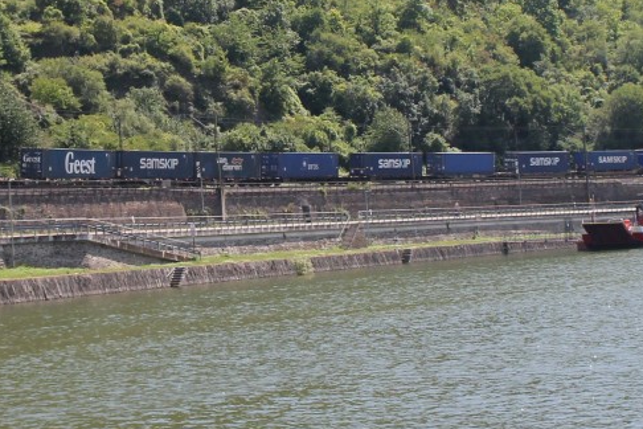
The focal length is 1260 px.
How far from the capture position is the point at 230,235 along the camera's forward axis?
79.0 metres

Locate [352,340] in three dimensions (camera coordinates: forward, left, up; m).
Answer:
(45.53, -1.07, -4.49)

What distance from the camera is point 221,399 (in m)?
34.7

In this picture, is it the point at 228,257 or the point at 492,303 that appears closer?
the point at 492,303

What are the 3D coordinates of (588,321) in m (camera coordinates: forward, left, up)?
(49.66, -10.22, -4.05)

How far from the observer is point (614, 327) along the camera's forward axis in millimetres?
47405

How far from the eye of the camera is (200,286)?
67.3 m

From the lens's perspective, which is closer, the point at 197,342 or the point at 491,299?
the point at 197,342

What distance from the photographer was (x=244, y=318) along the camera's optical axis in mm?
52317

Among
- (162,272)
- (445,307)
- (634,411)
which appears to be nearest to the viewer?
(634,411)

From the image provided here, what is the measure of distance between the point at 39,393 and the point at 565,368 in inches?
613

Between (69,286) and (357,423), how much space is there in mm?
33222

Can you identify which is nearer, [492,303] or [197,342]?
[197,342]

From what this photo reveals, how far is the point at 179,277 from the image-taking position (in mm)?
67435

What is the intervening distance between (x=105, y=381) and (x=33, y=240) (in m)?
31.0

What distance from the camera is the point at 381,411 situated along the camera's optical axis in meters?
33.0

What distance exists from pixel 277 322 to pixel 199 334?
4315 millimetres

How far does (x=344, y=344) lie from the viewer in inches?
1755

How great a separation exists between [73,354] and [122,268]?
2598 centimetres

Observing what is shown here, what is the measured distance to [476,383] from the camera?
1440 inches

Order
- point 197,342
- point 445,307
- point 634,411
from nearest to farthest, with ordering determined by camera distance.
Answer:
point 634,411
point 197,342
point 445,307

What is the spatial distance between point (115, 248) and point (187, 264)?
13.4ft

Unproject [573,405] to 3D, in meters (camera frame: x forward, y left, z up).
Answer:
(33.00, -6.38, -4.83)
